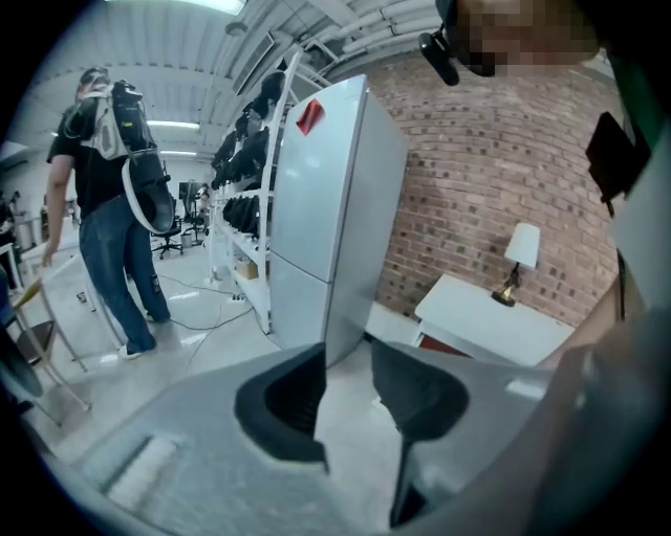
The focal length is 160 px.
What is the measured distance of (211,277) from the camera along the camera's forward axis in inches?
57.02

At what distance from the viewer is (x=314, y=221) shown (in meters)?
0.62

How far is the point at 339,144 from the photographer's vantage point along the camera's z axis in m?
0.49

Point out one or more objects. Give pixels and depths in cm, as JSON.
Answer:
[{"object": "grey refrigerator", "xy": [325, 208], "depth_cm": 57.5}]

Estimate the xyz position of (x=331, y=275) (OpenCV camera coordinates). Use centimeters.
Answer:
(-4.3, 5.1, 64.2)

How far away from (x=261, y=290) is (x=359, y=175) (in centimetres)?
92.6

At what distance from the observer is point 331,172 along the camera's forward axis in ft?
1.75

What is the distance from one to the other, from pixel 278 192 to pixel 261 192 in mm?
118

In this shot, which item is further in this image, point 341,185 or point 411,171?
point 411,171

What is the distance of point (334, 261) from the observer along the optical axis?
0.63 meters

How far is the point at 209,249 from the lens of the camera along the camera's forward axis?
1.43 metres

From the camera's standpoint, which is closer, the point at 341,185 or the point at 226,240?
the point at 341,185

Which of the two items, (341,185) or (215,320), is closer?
(341,185)

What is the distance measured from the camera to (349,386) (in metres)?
0.83

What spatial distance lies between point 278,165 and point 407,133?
0.85 m

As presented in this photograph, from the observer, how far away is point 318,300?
68.7cm

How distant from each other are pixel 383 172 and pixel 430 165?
395 mm

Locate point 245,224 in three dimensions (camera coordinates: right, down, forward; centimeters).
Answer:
(-54.9, -22.3, 80.8)
